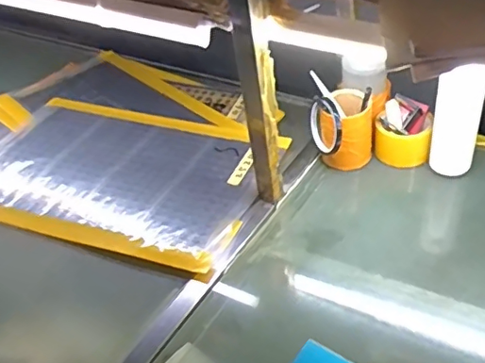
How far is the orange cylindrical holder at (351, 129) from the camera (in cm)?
90.3
